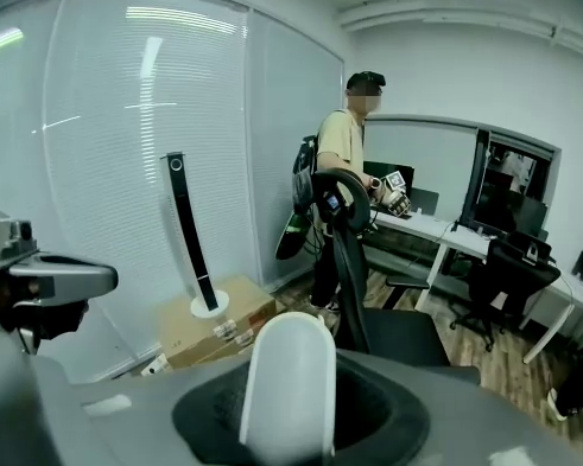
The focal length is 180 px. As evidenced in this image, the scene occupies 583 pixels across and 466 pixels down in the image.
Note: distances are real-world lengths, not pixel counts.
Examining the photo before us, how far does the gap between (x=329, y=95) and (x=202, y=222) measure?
1721mm

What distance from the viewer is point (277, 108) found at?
1.301 meters

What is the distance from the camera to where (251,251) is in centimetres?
146.7

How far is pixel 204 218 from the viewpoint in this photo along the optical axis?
3.740ft

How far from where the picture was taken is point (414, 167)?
1.793m

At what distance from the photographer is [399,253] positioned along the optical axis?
2.398 metres

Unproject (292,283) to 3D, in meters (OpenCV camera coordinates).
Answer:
(0.010, 0.541, 1.849)

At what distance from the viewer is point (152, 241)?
924 mm

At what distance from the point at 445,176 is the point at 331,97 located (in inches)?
57.74

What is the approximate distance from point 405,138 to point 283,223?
1.725 m

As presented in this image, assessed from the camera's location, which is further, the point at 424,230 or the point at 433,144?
the point at 433,144

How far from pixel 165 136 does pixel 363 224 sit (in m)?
1.116

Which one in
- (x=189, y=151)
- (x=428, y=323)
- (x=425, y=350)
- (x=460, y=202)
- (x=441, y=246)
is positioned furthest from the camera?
(x=460, y=202)

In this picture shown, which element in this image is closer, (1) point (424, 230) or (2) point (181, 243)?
(2) point (181, 243)

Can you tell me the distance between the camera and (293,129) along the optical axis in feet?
4.806

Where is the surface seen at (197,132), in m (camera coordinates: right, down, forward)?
(-0.560, -0.618, 0.978)

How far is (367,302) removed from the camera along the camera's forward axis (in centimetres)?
155.3

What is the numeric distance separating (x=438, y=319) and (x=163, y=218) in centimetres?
231.4

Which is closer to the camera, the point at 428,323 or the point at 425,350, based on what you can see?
the point at 425,350

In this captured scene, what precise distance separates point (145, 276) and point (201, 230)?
17.98 inches

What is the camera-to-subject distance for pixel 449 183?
1561 mm

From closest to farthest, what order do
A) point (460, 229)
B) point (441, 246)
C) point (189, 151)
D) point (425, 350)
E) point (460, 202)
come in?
1. point (425, 350)
2. point (189, 151)
3. point (441, 246)
4. point (460, 229)
5. point (460, 202)

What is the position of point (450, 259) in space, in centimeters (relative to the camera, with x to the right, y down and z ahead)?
(201.2, 26.4, 178.4)
